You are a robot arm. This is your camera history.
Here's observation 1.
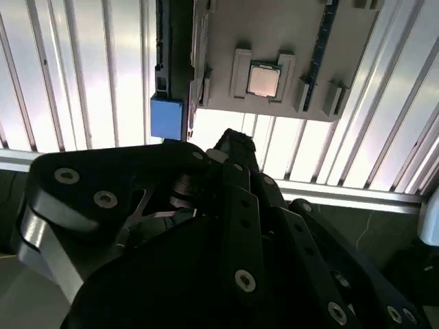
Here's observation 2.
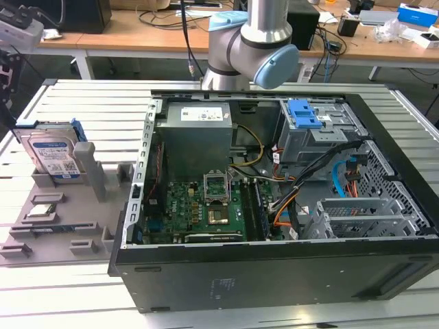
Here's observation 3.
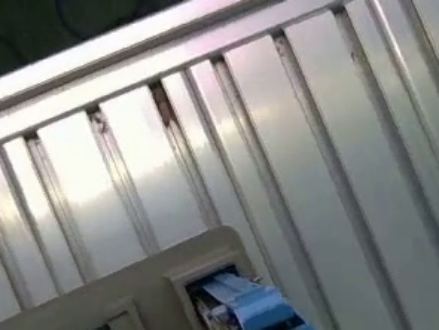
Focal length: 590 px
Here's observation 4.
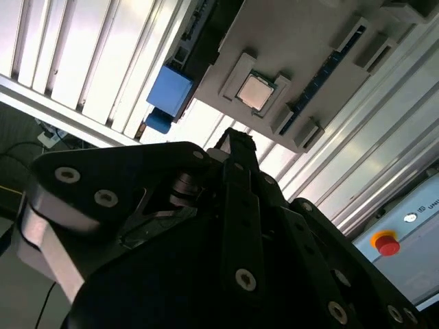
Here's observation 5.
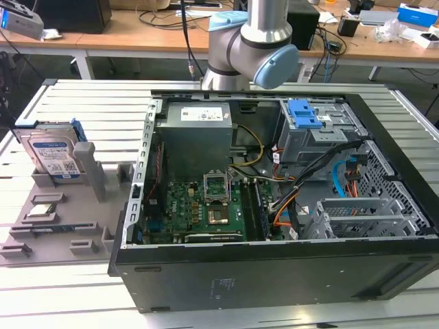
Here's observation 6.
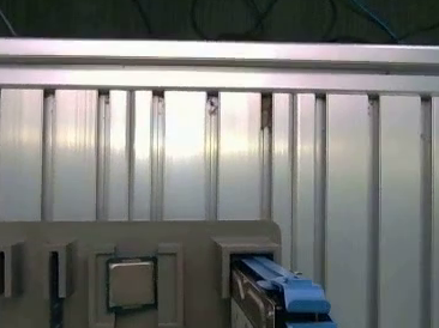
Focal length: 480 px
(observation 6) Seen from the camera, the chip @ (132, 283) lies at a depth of 13 inches.
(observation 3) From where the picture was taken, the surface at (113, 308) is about 12 inches away.
